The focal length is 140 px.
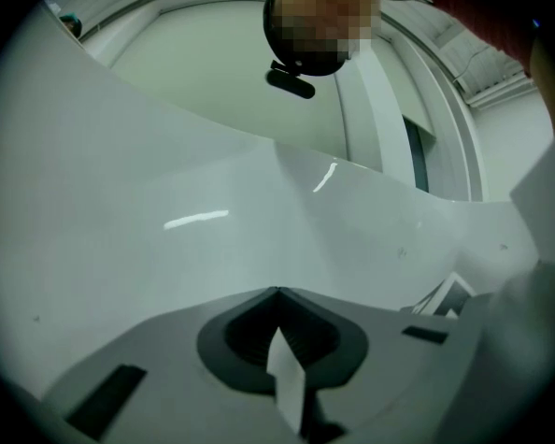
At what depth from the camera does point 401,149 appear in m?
0.352

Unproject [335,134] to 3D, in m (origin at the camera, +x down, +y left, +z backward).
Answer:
(-0.307, -0.203, -0.422)

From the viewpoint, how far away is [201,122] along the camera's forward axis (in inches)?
12.93

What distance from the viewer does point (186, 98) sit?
0.306 meters

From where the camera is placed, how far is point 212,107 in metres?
0.331

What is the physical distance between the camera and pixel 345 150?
0.433m

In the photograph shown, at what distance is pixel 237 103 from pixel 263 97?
0.085m

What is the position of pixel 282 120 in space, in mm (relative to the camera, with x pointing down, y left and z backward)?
(-317, -15, -381)

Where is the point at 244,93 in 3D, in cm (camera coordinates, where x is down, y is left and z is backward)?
(-41.0, 10.8, -34.8)

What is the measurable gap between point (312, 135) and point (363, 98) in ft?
1.267

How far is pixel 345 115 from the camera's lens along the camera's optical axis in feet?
1.405

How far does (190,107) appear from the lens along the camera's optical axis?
0.314 m

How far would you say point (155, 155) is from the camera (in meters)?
0.300

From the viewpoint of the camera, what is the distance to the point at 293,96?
0.384m

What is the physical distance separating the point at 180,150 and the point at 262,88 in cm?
33.0

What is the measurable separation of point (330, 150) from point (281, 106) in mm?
216
